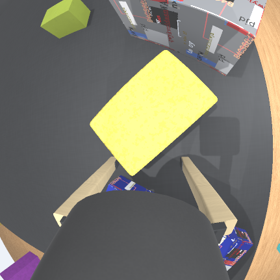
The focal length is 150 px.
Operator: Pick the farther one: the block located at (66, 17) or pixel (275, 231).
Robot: pixel (275, 231)
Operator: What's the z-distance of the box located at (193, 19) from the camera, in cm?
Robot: 8.8 cm
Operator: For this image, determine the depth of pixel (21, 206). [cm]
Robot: 28.5 cm
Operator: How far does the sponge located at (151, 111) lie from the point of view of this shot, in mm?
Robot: 138 mm
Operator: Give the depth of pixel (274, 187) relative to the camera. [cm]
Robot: 65.7 cm
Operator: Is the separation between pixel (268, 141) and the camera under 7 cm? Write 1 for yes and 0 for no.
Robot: 0
